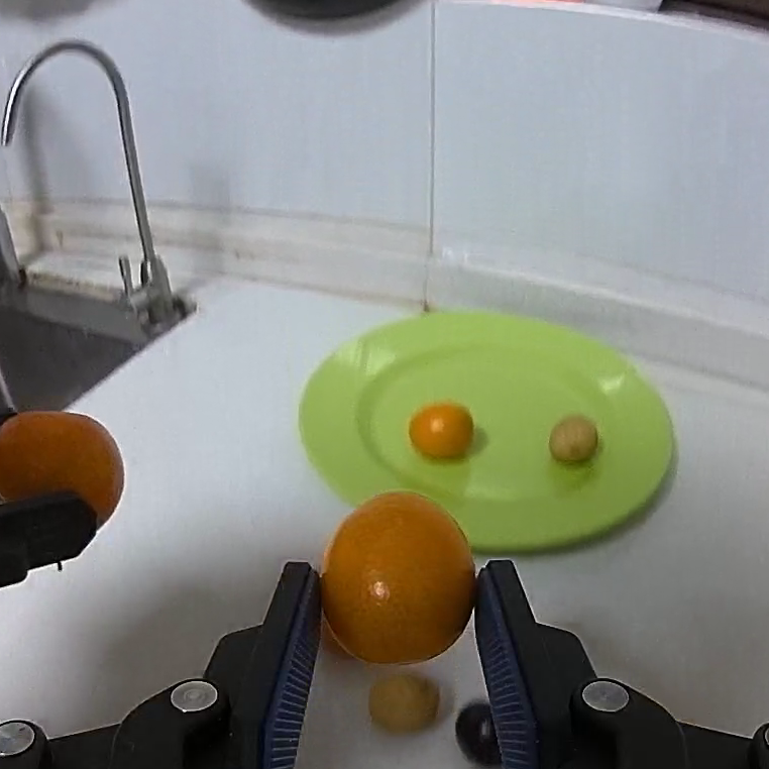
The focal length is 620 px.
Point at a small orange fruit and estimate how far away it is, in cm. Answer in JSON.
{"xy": [442, 432], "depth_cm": 32.8}
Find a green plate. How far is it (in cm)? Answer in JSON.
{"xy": [349, 415], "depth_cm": 36.3}
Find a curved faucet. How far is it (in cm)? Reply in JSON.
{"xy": [130, 158], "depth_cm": 42.7}
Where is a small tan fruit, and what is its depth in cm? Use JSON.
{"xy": [573, 442], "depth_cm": 32.3}
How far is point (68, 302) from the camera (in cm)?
56.9
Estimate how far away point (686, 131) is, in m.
0.345
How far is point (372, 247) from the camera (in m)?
0.491
